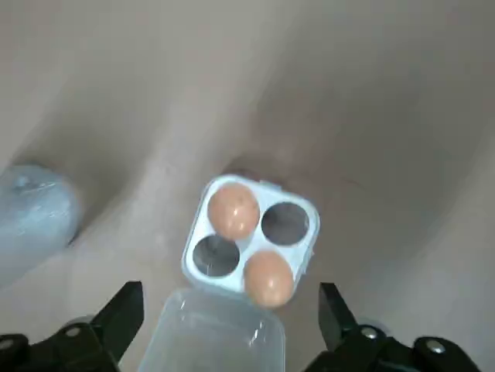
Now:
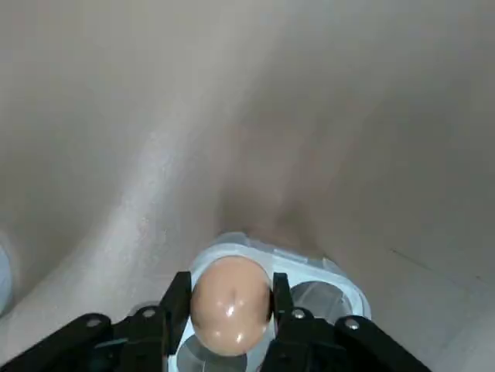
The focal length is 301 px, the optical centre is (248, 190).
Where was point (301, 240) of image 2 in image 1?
[281, 177]
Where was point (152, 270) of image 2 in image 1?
[178, 203]
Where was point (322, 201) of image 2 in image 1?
[294, 150]
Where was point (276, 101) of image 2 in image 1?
[261, 81]
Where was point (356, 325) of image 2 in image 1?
on the gripper
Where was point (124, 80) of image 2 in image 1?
[154, 69]
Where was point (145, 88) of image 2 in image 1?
[169, 74]
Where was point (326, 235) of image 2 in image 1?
[298, 173]
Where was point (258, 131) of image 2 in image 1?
[249, 102]
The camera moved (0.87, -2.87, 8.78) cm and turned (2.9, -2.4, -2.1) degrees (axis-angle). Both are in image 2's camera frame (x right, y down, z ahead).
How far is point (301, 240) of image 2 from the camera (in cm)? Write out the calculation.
Match in image 1: (281, 177)
Lens distortion: small
With the camera's turn undone = (281, 177) rotated by (-2.9, 2.4, 2.1) degrees = (294, 194)
Shift in y = 194 − 240 = -46 px
Pixels from centre = 194 − 190 = 4 px
Depth = (focal length × move down − pixels from centre × move ahead) / shift = (301 × (-2.87) − 4 × 8.78) / (-46) = (-863.87 − 35.12) / (-46) = -898.99 / (-46) = 19.5 cm
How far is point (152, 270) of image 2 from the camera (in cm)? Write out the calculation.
Match in image 1: (178, 203)
Lens distortion: small
With the camera's turn undone = (178, 203) rotated by (-2.9, 2.4, 2.1) degrees = (190, 216)
Shift in y = 216 − 270 = -54 px
Pixels from centre = 216 − 190 = 26 px
Depth = (focal length × move down − pixels from centre × move ahead) / shift = (301 × (-2.87) − 26 × 8.78) / (-54) = (-863.87 − 228.28) / (-54) = -1092.15 / (-54) = 20.2 cm
